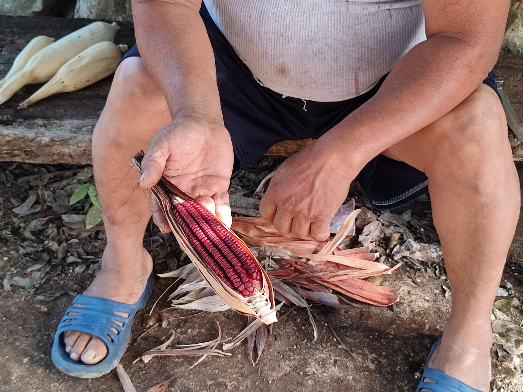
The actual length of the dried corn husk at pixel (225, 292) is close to 26.6 cm.
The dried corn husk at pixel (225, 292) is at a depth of 80.6 cm.
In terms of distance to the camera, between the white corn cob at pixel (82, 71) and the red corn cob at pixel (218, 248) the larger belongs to the white corn cob.
